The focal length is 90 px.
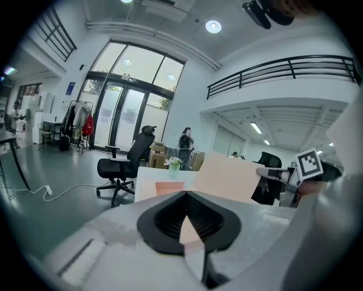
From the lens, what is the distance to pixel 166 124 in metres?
2.97

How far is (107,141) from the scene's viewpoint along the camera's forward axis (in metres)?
2.29

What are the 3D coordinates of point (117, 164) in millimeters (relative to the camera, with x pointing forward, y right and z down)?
(976, -892, 225)

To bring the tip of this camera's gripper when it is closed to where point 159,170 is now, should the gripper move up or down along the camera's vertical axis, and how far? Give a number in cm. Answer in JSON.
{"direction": "down", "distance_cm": 12.4}

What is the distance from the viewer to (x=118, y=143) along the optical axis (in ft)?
8.22

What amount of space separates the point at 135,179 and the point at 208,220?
1838mm

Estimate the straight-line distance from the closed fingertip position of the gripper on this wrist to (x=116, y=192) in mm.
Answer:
1345

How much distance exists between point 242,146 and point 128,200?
6236 mm

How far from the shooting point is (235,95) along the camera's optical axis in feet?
6.18

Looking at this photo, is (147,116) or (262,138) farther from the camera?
(262,138)

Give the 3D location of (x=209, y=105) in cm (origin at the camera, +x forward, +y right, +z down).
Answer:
(278.8, 91.2, -148.5)

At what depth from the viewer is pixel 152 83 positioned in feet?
8.21

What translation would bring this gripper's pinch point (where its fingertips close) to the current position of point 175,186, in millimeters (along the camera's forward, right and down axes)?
(324, -49, 155)

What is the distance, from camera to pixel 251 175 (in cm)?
29.0

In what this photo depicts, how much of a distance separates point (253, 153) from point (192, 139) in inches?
178.30

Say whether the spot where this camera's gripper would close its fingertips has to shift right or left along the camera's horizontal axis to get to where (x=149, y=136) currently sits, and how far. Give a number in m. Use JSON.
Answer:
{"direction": "left", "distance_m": 0.494}

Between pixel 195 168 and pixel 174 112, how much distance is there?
221.6 centimetres

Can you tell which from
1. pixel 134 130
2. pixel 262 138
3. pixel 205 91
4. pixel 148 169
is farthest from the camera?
pixel 262 138

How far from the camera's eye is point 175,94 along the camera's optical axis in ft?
9.11

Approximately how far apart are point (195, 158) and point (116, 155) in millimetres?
2676

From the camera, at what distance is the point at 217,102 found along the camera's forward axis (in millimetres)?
2444

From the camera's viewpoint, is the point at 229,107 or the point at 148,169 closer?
the point at 148,169

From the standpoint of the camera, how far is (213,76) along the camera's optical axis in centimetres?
306.7

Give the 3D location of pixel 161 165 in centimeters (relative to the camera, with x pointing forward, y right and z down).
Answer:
(227.7, -61.6, 49.0)

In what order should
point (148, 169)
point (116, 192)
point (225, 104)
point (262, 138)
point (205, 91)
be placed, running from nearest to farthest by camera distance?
point (148, 169)
point (116, 192)
point (225, 104)
point (205, 91)
point (262, 138)

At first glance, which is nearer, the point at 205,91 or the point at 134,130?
the point at 134,130

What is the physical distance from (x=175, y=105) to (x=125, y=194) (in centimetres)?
289.1
